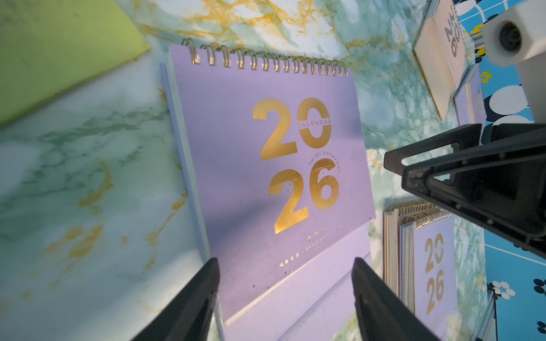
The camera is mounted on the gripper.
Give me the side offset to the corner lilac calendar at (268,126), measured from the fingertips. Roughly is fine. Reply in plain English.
The left-right offset of the corner lilac calendar with respect to the end effector is 1 cm left.
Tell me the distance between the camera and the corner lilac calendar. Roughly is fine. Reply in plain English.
Seen from the camera, the corner lilac calendar lies at a depth of 13 cm.
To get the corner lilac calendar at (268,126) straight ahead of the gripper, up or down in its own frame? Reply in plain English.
For pointing at the corner lilac calendar at (268,126), the required vertical shift in the end effector's frame is up.
